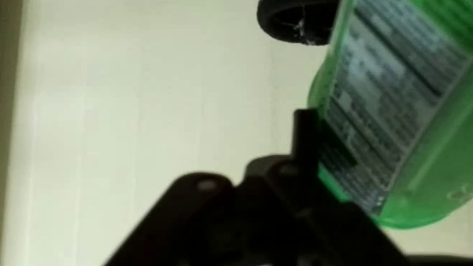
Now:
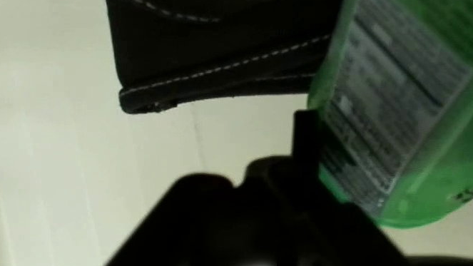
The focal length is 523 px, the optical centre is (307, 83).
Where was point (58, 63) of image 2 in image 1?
[137, 37]
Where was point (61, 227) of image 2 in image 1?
[99, 202]
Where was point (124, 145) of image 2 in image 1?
[192, 121]
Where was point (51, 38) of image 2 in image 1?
[135, 13]
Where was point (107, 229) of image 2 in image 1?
hidden
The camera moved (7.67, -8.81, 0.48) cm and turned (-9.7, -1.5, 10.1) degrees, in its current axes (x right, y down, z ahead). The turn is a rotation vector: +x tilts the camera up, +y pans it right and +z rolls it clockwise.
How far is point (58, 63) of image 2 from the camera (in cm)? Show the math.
In image 1: (137, 37)
Lens distortion: small
Corrected for the turn = (137, 37) rotated by (9.7, 1.5, -10.1) degrees = (135, -23)
Shift in y = -23 − 63 = -86 px
Pixels from centre = -23 − 83 = -106 px
Depth = (focal length × move down − pixels from centre × move ahead) ÷ shift = (523 × (-8.81) − (-106) × 0.48) ÷ (-86) = (-4607.63 − (-50.88)) ÷ (-86) = -4556.75 ÷ (-86) = 53.0 cm
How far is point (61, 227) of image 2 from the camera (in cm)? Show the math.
In image 1: (99, 202)
Lens distortion: small
Corrected for the turn = (99, 202) rotated by (9.7, 1.5, -10.1) degrees = (136, 143)
Shift in y = 143 − 227 = -84 px
Pixels from centre = 143 − 83 = 60 px
Depth = (focal length × move down − pixels from centre × move ahead) ÷ shift = (523 × (-8.81) − 60 × 0.48) ÷ (-84) = (-4607.63 − 28.8) ÷ (-84) = -4636.43 ÷ (-84) = 55.2 cm
